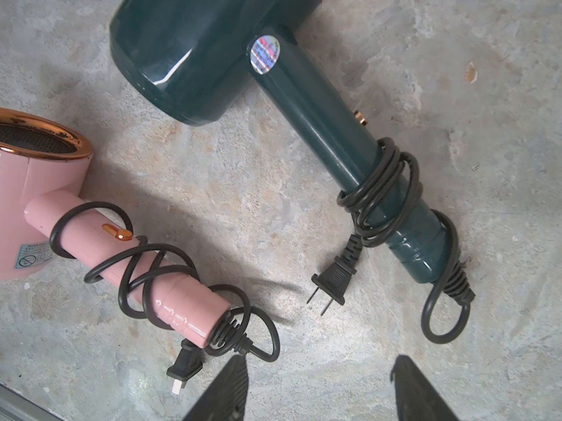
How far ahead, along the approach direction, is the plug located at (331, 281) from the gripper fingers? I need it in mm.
It's 89 millimetres.

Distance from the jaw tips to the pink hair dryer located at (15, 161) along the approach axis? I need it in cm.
The pink hair dryer located at (15, 161) is 11.8 centimetres ahead.

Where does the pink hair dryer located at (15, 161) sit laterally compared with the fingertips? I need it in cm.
I'd say 21.0 centimetres left.

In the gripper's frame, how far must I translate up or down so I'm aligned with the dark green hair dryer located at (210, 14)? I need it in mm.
The TCP, moving up or down in the tool frame to center on the dark green hair dryer located at (210, 14), needs to go 110 millimetres up.

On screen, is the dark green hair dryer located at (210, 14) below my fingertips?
No.

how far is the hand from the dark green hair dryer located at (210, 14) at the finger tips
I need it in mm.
The dark green hair dryer located at (210, 14) is 161 millimetres away.

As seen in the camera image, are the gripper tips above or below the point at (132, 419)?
The gripper tips appear above the point at (132, 419) in the camera image.

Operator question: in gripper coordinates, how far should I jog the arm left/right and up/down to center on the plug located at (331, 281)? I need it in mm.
The in-plane displacement from the gripper axis to the plug located at (331, 281) amounts to 8 millimetres right and 38 millimetres down.

